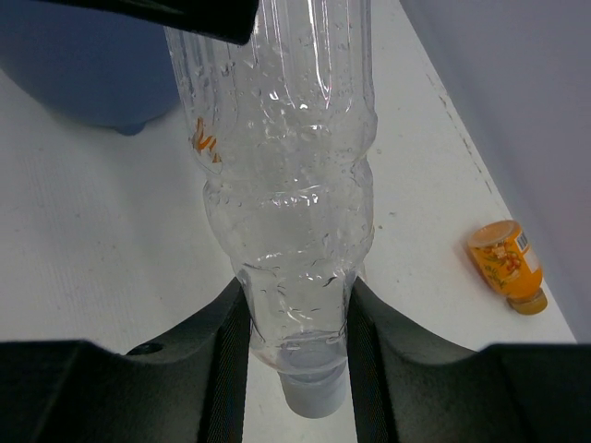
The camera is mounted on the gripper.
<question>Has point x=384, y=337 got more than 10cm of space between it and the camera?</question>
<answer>No.</answer>
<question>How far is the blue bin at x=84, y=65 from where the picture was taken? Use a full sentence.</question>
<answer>Looking through the camera, the blue bin at x=84, y=65 is about 28.5cm away.</answer>
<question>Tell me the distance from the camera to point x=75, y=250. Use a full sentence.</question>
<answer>The scene depth at point x=75, y=250 is 37.1cm.</answer>
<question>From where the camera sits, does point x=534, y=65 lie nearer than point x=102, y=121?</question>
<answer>No.</answer>
